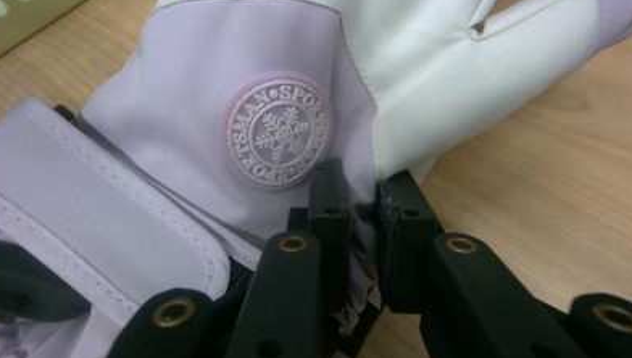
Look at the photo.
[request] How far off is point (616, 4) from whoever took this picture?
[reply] 8.9 centimeters
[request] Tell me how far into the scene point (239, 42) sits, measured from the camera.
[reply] 8.3 centimeters
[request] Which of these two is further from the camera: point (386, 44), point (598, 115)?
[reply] point (598, 115)
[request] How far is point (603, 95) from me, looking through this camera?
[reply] 14.7 centimeters
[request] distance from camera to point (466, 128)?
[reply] 9.6 centimeters
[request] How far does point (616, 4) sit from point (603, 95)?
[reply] 7.5 centimeters
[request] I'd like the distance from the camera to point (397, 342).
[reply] 11.2 centimeters
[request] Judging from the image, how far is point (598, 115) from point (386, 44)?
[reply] 11.3 centimeters
